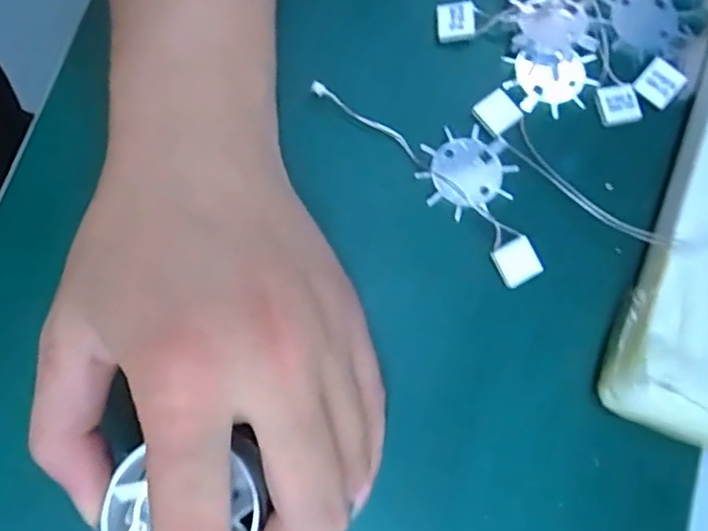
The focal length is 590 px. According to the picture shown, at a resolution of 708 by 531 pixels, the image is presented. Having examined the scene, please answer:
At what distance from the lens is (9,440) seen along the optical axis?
232 millimetres

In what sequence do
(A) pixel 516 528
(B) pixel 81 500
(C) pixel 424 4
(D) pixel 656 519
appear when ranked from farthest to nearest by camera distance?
(C) pixel 424 4
(A) pixel 516 528
(D) pixel 656 519
(B) pixel 81 500

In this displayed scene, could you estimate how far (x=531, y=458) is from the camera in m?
0.238

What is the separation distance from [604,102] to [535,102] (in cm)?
3.0

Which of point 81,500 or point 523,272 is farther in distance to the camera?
point 523,272

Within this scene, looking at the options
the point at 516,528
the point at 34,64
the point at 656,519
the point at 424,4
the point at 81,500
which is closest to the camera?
the point at 81,500

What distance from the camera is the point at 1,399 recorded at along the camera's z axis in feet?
0.758

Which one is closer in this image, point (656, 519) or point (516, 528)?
point (656, 519)

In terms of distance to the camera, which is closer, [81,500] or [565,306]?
[81,500]

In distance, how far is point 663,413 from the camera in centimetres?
20.4

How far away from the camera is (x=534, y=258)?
234 millimetres

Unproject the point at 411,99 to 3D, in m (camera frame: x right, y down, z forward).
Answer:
(0.024, -0.070, 0.248)

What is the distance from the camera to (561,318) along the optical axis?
228mm

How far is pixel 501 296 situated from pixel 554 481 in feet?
0.251

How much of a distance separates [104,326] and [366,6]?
178mm

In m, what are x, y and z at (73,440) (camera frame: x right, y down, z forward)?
(-0.087, 0.054, 0.182)

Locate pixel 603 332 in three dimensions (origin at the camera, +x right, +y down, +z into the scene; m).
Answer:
(0.094, 0.025, 0.222)

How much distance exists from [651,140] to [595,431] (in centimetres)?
12.3

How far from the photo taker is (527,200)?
0.240m

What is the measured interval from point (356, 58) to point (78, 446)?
0.597ft

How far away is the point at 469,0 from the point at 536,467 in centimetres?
19.9

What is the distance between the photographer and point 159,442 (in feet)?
0.505

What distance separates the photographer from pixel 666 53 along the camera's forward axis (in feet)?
0.829
